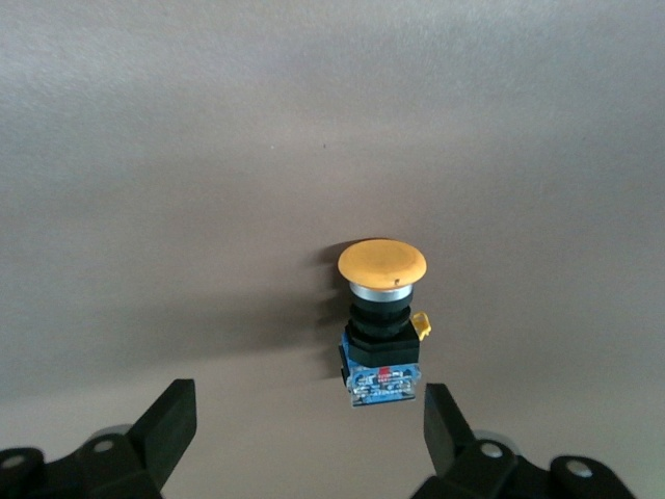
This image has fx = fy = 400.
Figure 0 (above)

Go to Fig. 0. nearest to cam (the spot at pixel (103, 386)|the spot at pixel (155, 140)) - the spot at pixel (155, 140)
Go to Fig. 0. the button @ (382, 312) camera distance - 18.1cm
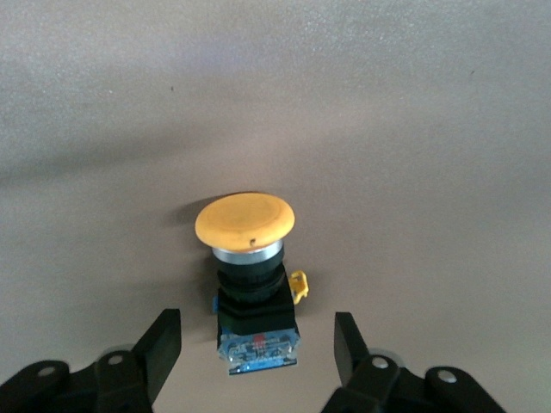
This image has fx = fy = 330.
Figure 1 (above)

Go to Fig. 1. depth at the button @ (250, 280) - 13.5cm
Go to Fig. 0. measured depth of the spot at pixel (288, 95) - 16.2cm
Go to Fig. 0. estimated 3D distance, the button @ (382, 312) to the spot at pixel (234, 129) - 10.0cm
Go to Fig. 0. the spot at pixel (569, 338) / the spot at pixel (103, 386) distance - 26.2cm
